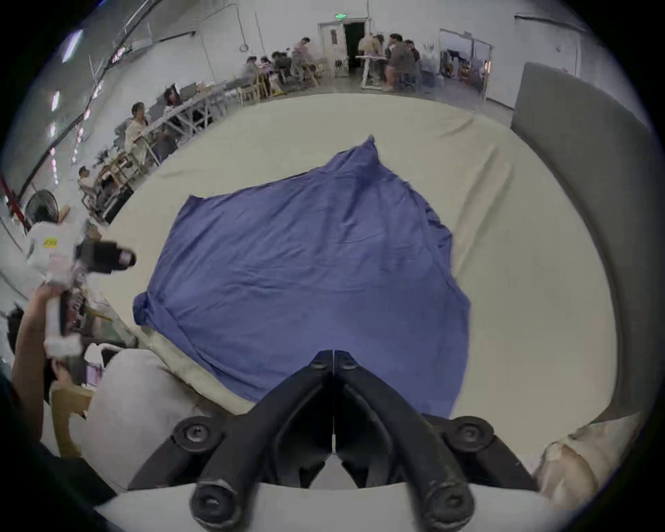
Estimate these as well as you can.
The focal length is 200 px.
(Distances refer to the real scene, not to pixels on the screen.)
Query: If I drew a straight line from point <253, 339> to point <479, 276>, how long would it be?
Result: 33.7 cm.
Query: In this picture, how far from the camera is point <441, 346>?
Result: 20.5 cm.
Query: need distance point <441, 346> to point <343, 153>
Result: 43.4 cm.
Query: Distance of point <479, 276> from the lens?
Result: 24.4 cm.
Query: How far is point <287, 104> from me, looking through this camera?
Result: 85.3 cm.
